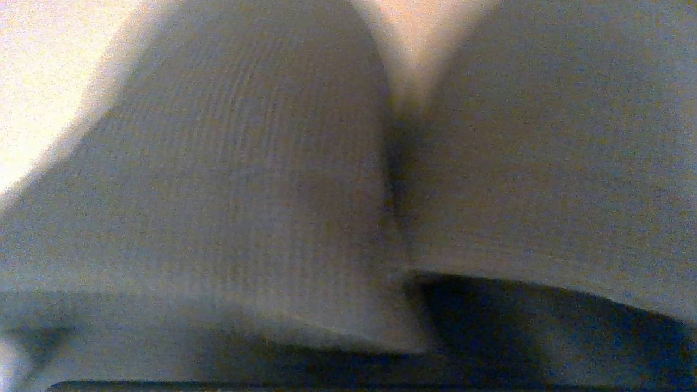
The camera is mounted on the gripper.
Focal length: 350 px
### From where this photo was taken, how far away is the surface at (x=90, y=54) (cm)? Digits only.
12.9

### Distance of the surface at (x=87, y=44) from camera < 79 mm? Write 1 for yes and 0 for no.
0

